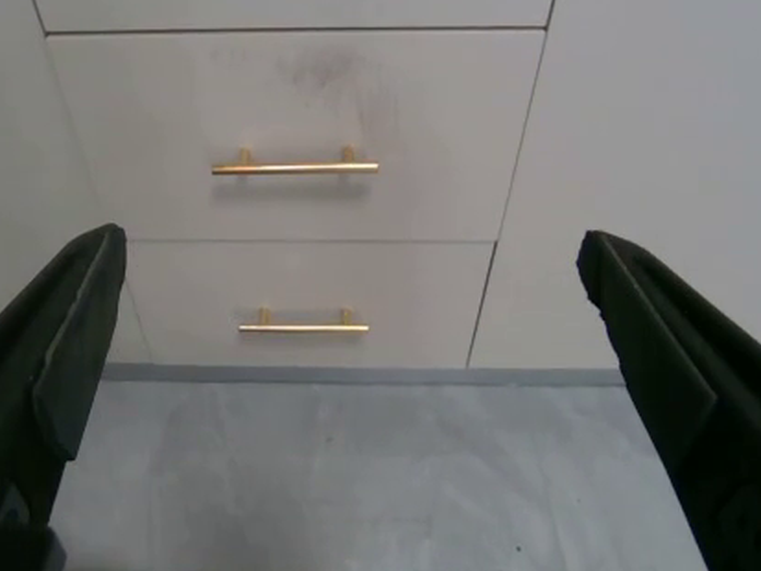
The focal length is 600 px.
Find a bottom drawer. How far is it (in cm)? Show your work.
Location: (201, 286)
Edges: (139, 305), (478, 305)
Span in pixels = 478 − 139 = 339 px
Physical span ≈ 40.4 cm
Depth = focal length × physical span / span in pixels = 600 × 40.4 / 339 = 71.5 cm
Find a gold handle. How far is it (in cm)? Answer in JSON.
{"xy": [349, 166], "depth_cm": 55.4}
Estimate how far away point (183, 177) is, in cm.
58.5
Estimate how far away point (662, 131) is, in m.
0.548
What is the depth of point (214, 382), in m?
0.844
